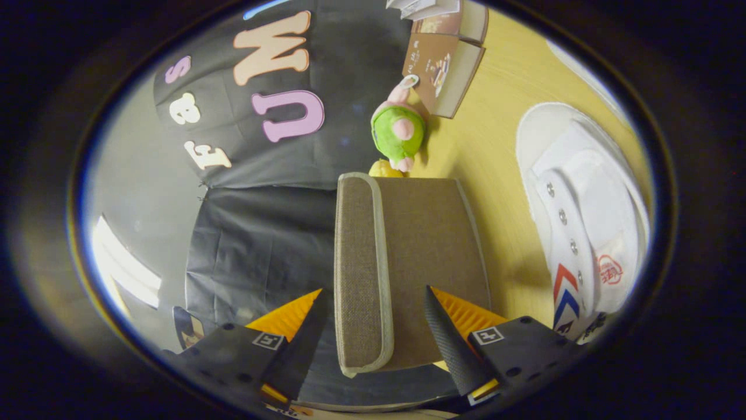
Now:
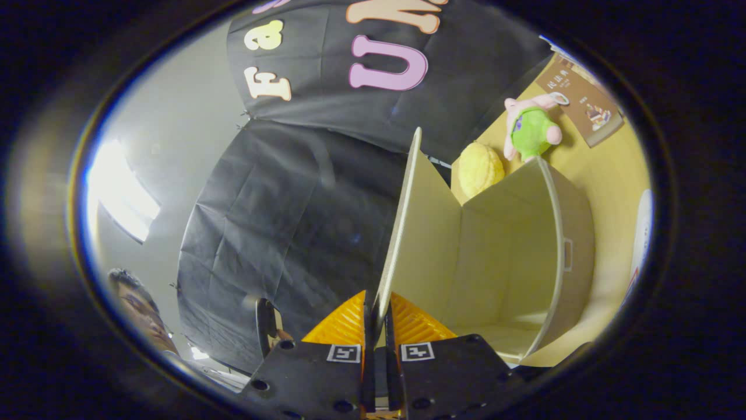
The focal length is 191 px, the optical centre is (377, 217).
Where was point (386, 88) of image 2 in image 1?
[299, 134]
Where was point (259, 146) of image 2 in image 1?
[220, 214]
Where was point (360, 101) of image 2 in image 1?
[286, 153]
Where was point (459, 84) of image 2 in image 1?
[353, 112]
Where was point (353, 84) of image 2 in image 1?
[272, 139]
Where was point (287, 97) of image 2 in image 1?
[227, 164]
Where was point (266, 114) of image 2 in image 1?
[219, 182]
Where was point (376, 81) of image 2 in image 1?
[289, 131]
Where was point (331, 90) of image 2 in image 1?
[259, 149]
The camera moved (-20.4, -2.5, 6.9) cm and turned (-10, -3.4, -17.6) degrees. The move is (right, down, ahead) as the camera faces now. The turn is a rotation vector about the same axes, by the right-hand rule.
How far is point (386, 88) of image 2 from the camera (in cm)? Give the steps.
Match in image 1: (299, 134)
Lens distortion: too large to triangulate
Depth: about 64.1 cm
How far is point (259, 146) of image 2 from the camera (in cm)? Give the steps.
Match in image 1: (220, 214)
Lens distortion: too large to triangulate
Depth: about 91.8 cm
